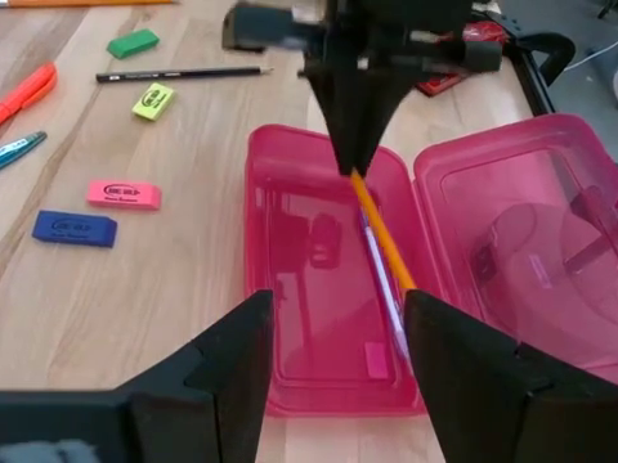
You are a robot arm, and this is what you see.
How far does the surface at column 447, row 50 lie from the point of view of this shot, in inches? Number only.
10.9

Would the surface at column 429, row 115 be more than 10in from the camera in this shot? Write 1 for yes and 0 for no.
1

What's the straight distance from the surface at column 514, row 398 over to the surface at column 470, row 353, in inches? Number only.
0.5

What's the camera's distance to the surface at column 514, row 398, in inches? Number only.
2.4

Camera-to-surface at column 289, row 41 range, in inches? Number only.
9.5

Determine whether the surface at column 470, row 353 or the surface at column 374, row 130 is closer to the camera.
surface at column 470, row 353

